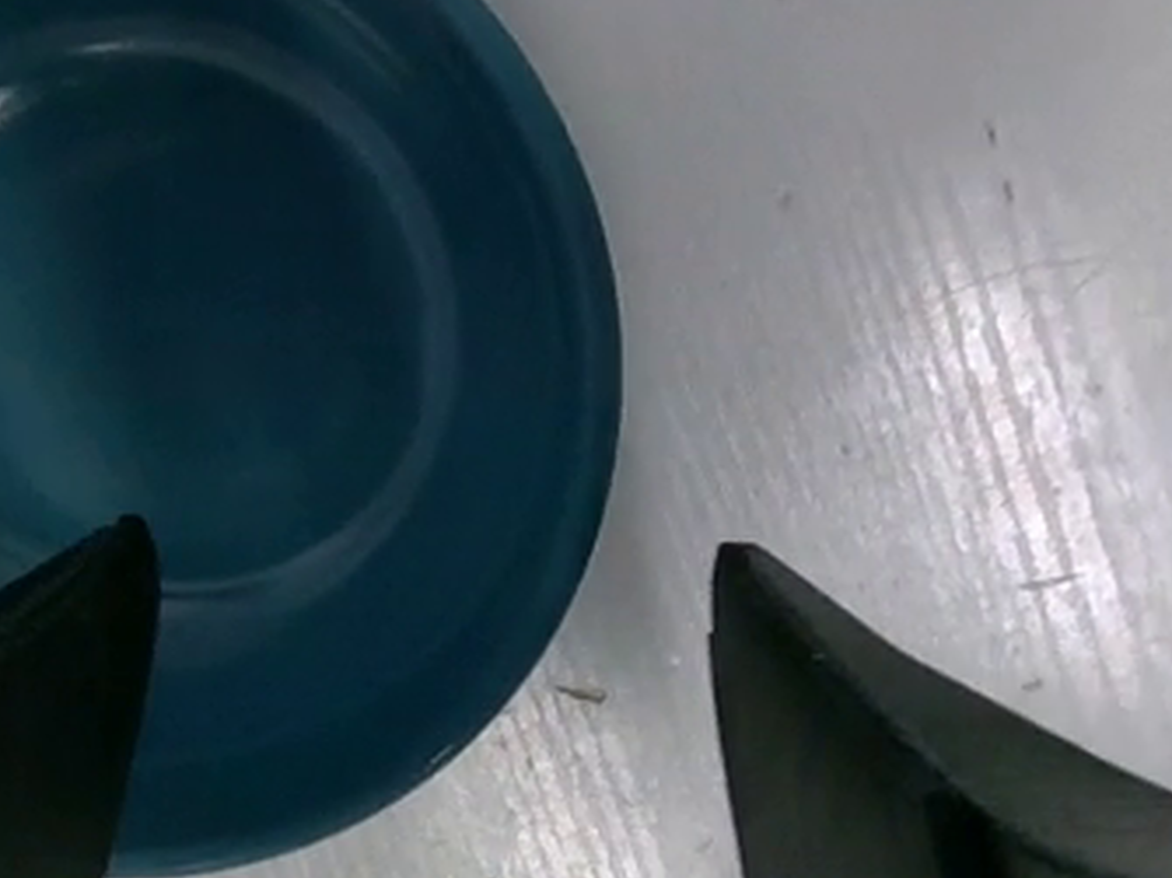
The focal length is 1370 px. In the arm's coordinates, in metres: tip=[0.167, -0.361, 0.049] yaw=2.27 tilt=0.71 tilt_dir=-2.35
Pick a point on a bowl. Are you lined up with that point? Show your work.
Bowl: pixel (50, 169)
Going straight down, the gripper lands at: (452, 521)
Error right in the image ≈ -0.053 m
Error up in the image ≈ 0.042 m
Image right, in the arm's axes = (cos(yaw), sin(yaw)) = (cos(2.27), sin(2.27)) = (-0.644, 0.765)
Image up, in the arm's axes = (-sin(yaw), cos(yaw)) = (-0.765, -0.644)
Move = error right * image right + error up * image up = -0.053 * (-0.644, 0.765) + 0.042 * (-0.765, -0.644) = (0.002, -0.068) m
Target = tip + move = (0.167, -0.361) + (0.002, -0.068) = (0.169, -0.429) m
Length of the move = sqrt(0.002^2 + (-0.068)^2) = 0.068 m
Lined up (within 0.02 m)? 0.068 >= 0.02, so no
